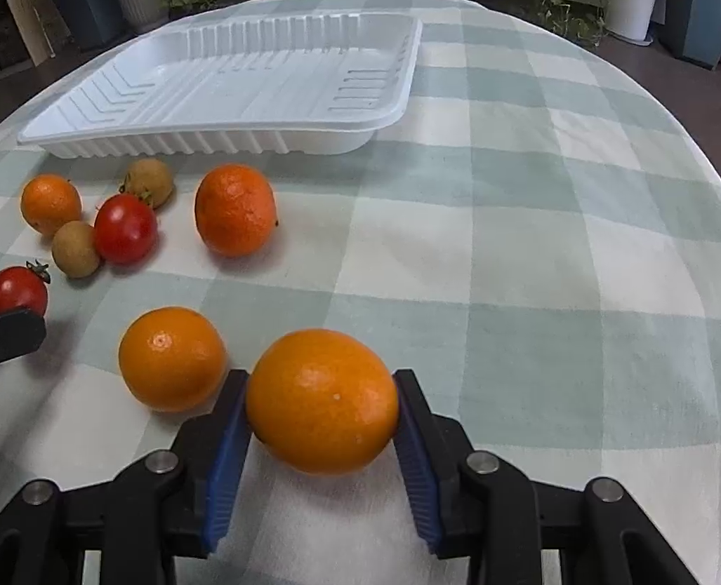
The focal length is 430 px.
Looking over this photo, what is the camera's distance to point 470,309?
0.462 ft

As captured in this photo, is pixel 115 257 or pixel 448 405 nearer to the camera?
pixel 448 405

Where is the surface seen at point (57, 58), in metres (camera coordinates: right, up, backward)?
(-1.766, 1.386, -1.806)

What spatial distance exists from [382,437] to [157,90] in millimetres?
297

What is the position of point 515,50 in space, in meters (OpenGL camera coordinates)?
(0.119, 0.176, -0.269)

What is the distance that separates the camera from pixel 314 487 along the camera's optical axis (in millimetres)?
110

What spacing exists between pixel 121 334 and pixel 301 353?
9.0cm

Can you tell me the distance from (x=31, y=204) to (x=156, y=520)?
0.592 feet

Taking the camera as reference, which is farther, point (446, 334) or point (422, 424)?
point (446, 334)

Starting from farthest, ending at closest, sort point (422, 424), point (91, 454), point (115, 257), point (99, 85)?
point (99, 85)
point (115, 257)
point (91, 454)
point (422, 424)

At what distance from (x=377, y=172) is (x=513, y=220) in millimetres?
63

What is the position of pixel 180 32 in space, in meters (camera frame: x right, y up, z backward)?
(-0.148, 0.220, -0.293)

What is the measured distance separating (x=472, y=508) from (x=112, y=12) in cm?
245.5

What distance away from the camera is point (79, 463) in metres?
0.114

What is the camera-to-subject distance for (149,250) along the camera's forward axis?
17.0cm

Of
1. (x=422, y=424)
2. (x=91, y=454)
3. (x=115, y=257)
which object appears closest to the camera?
(x=422, y=424)

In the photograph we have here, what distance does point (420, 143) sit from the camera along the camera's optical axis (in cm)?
20.0

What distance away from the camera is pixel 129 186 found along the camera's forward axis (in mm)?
171

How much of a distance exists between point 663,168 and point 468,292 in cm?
14.7

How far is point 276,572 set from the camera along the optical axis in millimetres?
95

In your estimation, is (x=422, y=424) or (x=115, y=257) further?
(x=115, y=257)

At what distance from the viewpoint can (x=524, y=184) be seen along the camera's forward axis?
176mm

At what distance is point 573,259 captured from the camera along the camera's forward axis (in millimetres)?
149
